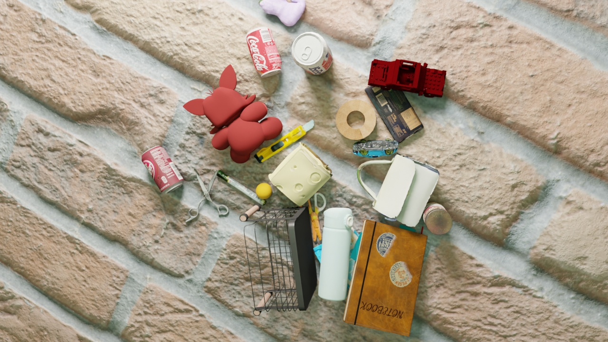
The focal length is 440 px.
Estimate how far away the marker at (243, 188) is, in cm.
110.2
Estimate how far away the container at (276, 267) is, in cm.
102.4
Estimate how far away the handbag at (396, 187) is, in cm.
101.0
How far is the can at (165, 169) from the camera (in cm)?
110.7
